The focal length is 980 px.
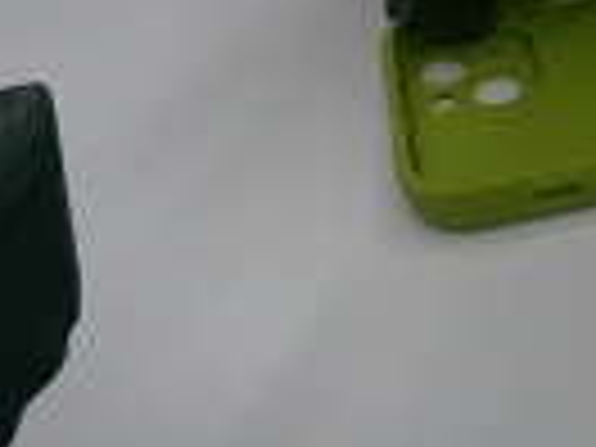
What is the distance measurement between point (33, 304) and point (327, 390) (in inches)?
4.71

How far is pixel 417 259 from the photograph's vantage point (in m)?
0.222

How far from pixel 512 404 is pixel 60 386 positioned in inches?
3.89

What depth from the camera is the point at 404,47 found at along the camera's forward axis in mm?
263

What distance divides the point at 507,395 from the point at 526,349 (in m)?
0.011

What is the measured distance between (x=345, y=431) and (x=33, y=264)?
0.115m

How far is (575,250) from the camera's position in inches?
8.31

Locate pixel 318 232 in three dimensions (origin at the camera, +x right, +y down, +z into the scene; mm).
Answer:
(6, 2, 236)

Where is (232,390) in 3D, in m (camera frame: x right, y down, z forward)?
(-0.013, 0.035, 0.210)

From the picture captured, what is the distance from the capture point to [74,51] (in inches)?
12.77

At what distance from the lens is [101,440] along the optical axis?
21.1 cm

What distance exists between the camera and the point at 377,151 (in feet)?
0.827

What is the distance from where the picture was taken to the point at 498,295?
208mm

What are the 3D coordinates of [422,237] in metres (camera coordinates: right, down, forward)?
(0.029, 0.003, 0.226)

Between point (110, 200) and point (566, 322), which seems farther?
point (110, 200)

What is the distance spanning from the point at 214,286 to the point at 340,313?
0.033 m

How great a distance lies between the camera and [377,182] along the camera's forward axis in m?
0.244

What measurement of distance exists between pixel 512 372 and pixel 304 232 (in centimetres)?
6.6

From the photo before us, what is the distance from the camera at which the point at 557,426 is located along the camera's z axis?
7.19 inches
